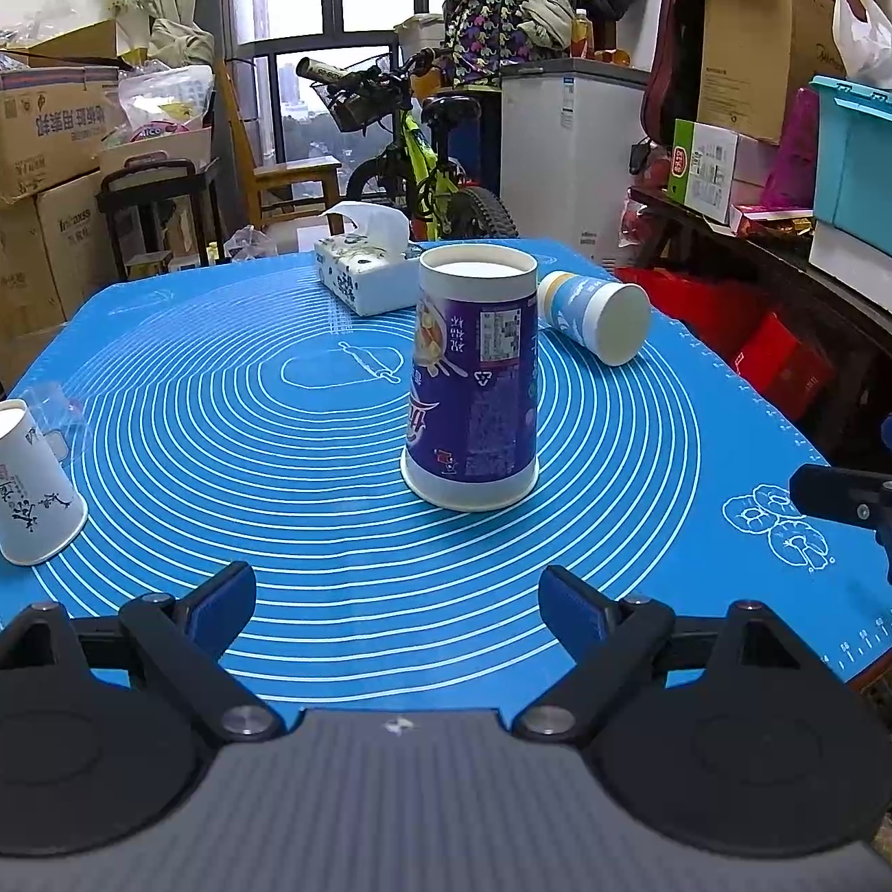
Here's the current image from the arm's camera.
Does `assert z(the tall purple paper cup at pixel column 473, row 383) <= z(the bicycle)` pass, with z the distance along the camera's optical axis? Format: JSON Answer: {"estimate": "yes"}
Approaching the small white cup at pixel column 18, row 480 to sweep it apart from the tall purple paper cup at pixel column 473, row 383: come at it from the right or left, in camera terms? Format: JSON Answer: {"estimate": "right"}
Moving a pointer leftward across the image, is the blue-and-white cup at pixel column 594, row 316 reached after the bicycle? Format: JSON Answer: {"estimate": "no"}
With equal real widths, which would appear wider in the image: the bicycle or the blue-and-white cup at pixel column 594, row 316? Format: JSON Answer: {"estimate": "the blue-and-white cup"}
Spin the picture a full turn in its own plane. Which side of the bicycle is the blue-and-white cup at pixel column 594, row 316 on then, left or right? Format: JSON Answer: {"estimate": "right"}
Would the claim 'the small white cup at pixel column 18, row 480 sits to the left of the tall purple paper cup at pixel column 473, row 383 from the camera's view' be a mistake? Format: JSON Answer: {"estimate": "no"}
